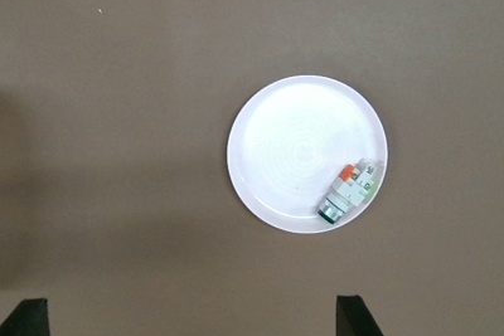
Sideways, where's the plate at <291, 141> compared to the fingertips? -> right 94 millimeters
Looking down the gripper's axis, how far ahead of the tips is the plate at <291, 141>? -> 416 millimeters
